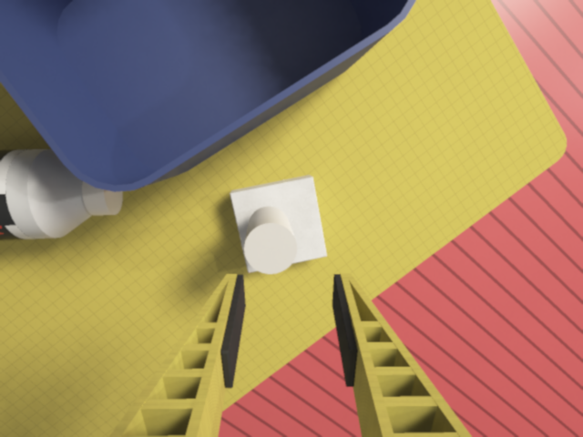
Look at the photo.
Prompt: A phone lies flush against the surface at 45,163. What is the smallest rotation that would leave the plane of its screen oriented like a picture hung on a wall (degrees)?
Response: 29

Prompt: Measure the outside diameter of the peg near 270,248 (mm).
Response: 30

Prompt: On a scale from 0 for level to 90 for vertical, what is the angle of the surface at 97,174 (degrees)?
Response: 90

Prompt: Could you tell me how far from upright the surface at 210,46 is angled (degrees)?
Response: 90

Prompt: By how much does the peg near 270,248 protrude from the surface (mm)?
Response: 58

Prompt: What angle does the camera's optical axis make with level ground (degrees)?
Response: 78

